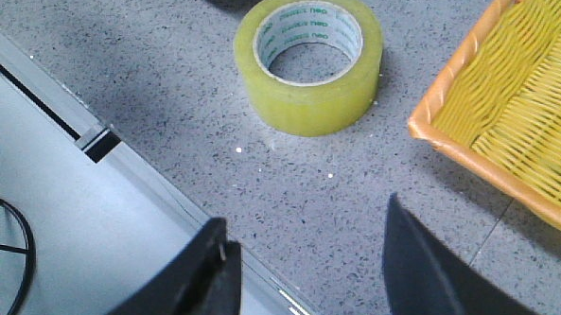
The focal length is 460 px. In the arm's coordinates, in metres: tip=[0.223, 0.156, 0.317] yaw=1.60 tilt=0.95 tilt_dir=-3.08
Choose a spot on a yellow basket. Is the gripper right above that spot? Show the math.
Yellow basket: pixel (514, 108)
Spot straight below the gripper: below the image
Gap right in the image ≈ 0.147 m
Gap up in the image ≈ 0.162 m
Image right, in the arm's axes = (cos(yaw), sin(yaw)) = (cos(1.60), sin(1.60)) = (-0.029, 1.000)
Image up, in the arm's axes = (-sin(yaw), cos(yaw)) = (-1.000, -0.029)
Move = gap right × image right + gap up × image up = 0.147 × (-0.029, 1.000) + 0.162 × (-1.000, -0.029) = (-0.166, 0.142) m
Target = tip + move = (0.223, 0.156) + (-0.166, 0.142) = (0.057, 0.298) m
Length of the move = √((-0.166)² + 0.142²) = 0.218 m
Lined up (within 0.02 m)? 0.218 ≥ 0.02, so no
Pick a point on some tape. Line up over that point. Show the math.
Tape: pixel (293, 17)
Spot straight below the gripper: below the image
Gap right in the image ≈ -0.015 m
Gap up in the image ≈ 0.242 m
Image right, in the arm's axes = (cos(yaw), sin(yaw)) = (cos(1.60), sin(1.60)) = (-0.029, 1.000)
Image up, in the arm's axes = (-sin(yaw), cos(yaw)) = (-1.000, -0.029)
Move = gap right × image right + gap up × image up = -0.015 × (-0.029, 1.000) + 0.242 × (-1.000, -0.029) = (-0.242, -0.022) m
Target = tip + move = (0.223, 0.156) + (-0.242, -0.022) = (-0.019, 0.134) m
Length of the move = √((-0.242)² + (-0.022)²) = 0.243 m
Lined up to begin with (within 0.02 m)? 0.243 ≥ 0.02, so no
